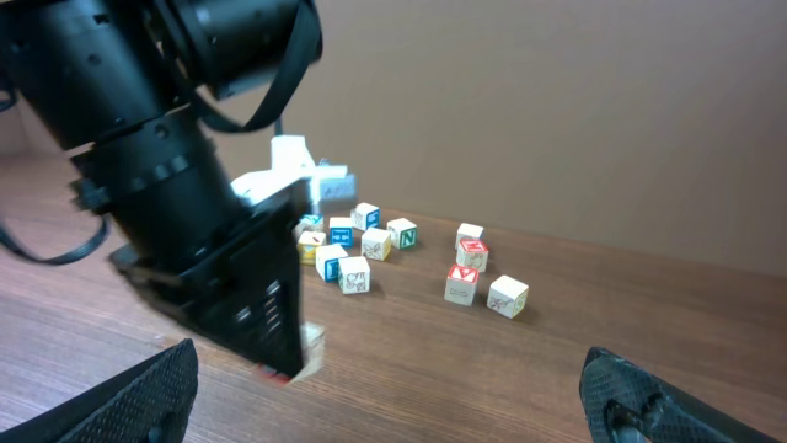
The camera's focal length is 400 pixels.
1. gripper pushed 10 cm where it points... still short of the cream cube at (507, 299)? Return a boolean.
true
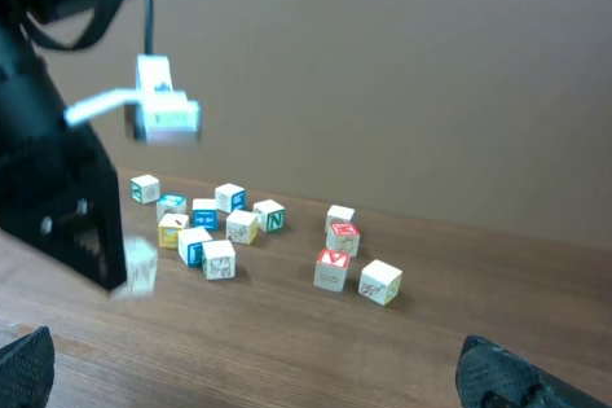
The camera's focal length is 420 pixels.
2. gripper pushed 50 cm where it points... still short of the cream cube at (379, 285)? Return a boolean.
false
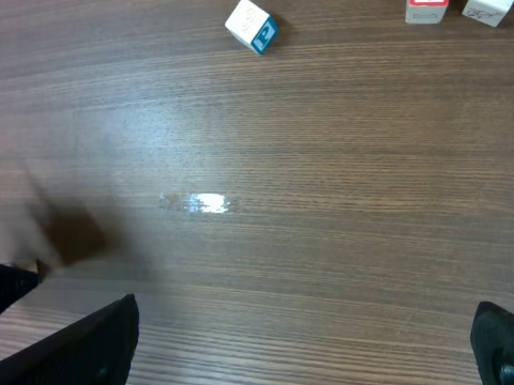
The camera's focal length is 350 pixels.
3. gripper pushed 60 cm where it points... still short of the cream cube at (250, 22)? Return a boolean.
false
